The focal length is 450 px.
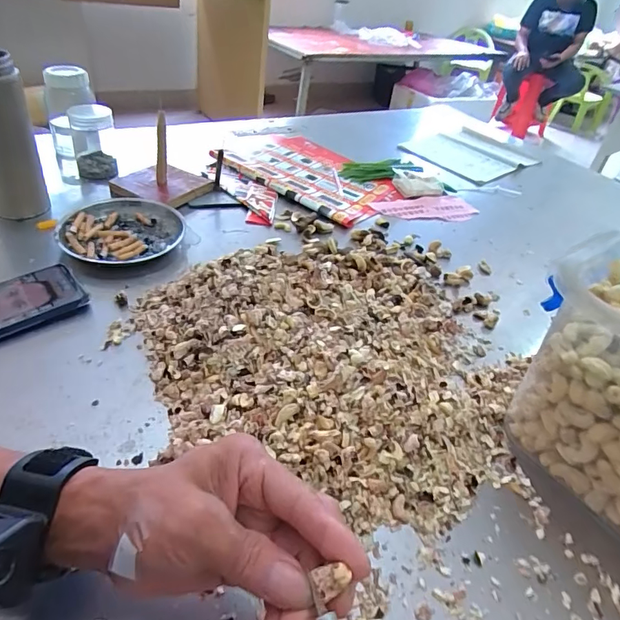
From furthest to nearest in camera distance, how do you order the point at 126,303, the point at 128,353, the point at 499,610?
the point at 126,303, the point at 128,353, the point at 499,610

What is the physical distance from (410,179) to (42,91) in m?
0.600

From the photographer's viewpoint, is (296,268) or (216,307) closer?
(216,307)

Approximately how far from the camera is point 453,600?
0.987 ft

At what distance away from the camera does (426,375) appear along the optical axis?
42.5cm

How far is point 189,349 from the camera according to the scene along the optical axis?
0.403 metres

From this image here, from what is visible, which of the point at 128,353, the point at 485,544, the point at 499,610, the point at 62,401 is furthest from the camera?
the point at 128,353

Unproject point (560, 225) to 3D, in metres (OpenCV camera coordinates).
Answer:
(0.419, -0.145, 0.759)

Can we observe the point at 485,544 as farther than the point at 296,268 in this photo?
No

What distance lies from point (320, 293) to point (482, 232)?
33.8 centimetres

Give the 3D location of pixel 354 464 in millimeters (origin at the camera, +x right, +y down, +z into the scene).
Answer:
(32, 110, 335)

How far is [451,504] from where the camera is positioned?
0.343 meters

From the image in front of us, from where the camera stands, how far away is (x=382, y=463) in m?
0.342

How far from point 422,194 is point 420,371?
41.8 cm

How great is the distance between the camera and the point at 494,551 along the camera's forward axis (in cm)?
32.9

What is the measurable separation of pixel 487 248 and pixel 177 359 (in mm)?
469

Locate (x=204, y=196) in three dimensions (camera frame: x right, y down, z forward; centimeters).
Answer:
(-15.4, -16.7, 63.7)

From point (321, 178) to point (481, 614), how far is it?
24.24 inches

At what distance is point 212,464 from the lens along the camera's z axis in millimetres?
235

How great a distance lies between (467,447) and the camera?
380 mm

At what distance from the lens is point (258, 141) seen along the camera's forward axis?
2.748 feet

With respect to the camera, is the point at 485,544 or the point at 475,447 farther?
the point at 475,447

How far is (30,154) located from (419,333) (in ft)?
1.669
